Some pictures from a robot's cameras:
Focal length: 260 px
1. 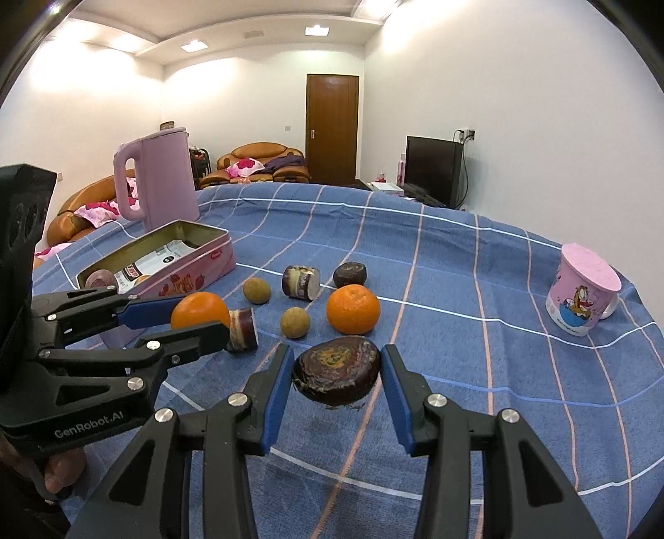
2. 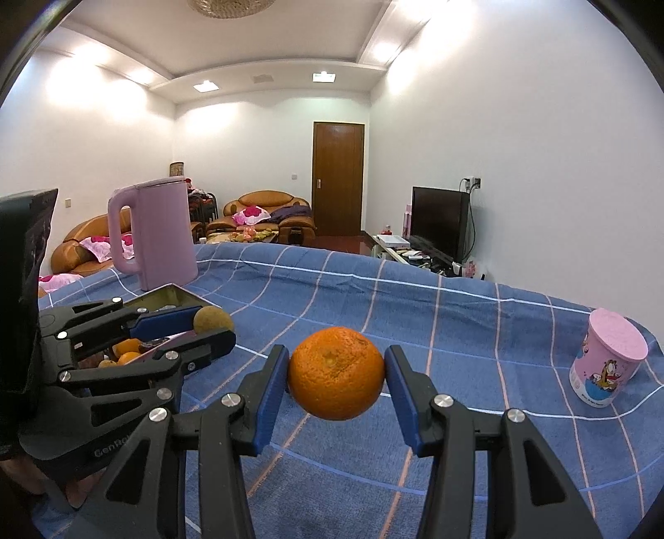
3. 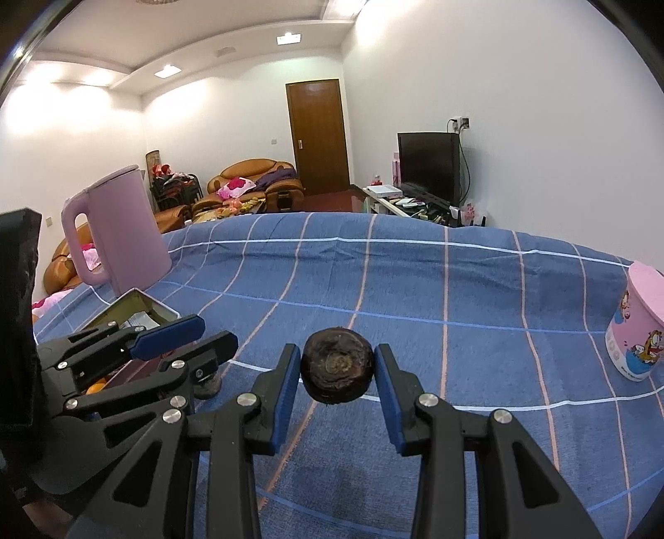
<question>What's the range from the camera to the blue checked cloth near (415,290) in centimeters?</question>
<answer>25.7 cm</answer>
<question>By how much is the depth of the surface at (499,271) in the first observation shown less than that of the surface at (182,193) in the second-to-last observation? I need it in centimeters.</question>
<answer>9.6 cm</answer>
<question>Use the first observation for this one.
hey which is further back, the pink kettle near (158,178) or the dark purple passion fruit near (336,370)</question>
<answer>the pink kettle</answer>
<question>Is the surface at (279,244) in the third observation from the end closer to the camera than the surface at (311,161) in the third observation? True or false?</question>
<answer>true</answer>
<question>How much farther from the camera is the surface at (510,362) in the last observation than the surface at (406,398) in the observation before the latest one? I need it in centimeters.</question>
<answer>9.0 cm</answer>
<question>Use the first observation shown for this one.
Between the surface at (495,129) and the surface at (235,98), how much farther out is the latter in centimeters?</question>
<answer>211.5 cm</answer>
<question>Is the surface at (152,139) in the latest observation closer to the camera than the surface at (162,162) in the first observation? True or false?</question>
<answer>false</answer>
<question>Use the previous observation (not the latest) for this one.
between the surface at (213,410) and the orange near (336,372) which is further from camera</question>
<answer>the orange near (336,372)</answer>
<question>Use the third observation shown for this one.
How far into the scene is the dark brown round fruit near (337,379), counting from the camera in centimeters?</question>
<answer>10.8 cm</answer>
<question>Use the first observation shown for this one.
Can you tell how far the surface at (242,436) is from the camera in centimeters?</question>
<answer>6.4 cm</answer>
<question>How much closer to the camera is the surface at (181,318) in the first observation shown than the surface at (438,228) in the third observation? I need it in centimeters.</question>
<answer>14.1 cm</answer>
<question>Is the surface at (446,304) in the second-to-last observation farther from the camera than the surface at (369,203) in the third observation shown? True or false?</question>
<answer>false</answer>
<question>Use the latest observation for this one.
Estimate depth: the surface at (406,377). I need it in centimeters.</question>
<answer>9.2 cm</answer>
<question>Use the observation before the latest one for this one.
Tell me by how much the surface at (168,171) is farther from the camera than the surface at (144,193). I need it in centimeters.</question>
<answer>318.9 cm</answer>
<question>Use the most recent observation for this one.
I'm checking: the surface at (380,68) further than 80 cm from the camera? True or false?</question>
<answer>true</answer>
